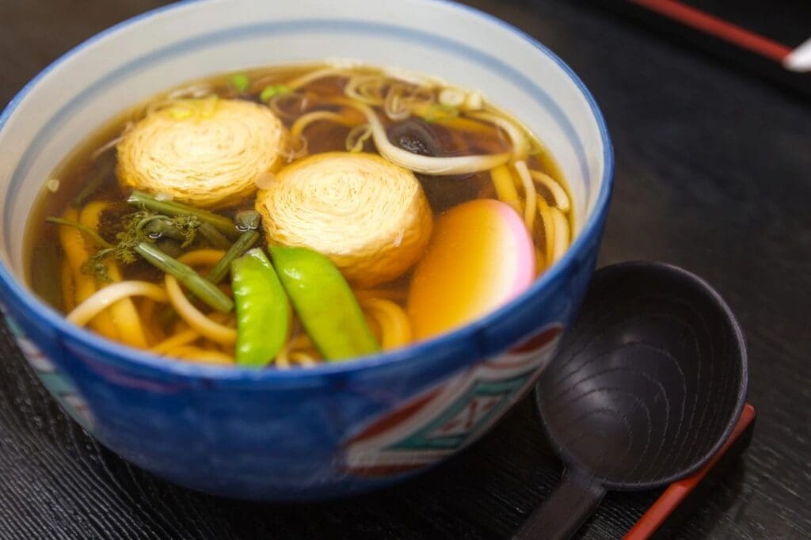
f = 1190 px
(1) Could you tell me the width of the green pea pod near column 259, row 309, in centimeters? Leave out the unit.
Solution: 1.3
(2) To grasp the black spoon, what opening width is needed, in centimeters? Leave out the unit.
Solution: 4.8
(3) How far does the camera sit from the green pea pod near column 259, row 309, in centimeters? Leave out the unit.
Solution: 28.1
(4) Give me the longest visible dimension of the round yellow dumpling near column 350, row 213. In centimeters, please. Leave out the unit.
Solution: 4.7
